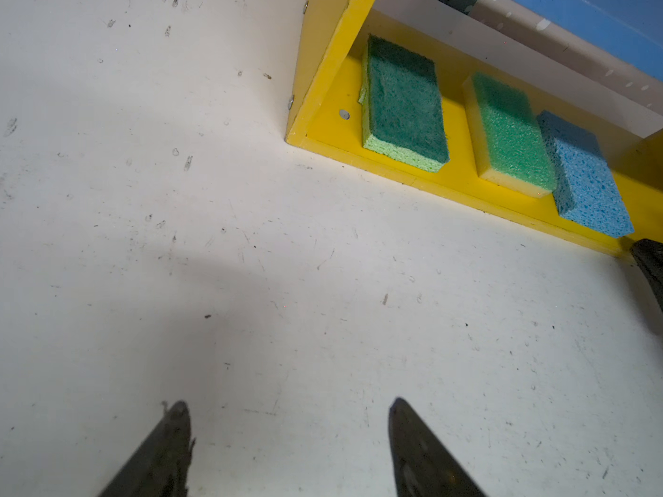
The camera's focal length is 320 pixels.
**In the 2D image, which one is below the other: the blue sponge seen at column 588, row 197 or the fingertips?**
In the 2D image, the fingertips are below the blue sponge seen at column 588, row 197.

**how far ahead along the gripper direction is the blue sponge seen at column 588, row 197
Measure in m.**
Estimated 0.221 m.

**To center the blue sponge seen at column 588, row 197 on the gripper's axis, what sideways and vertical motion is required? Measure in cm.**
It's 28.5 cm to the right and 2.2 cm down.

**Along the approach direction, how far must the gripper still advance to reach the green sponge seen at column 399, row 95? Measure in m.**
Looks like 0.221 m.

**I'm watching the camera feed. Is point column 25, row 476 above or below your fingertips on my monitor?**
Point column 25, row 476 appears below the fingertips in the photo.

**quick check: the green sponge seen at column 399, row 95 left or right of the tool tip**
It's right for the green sponge seen at column 399, row 95.

